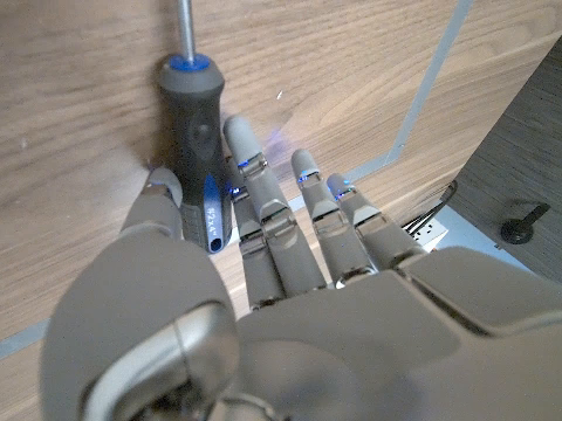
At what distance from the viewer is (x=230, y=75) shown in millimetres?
123

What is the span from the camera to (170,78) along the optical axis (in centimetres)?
9.3

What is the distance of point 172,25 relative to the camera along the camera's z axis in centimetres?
9.8

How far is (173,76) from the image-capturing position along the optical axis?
9.3cm

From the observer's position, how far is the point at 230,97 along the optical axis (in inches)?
5.13

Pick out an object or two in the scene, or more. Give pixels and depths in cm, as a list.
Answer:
- screwdriver (191, 139): 10.5 cm

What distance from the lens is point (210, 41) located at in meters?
0.109

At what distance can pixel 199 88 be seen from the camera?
9.4 centimetres
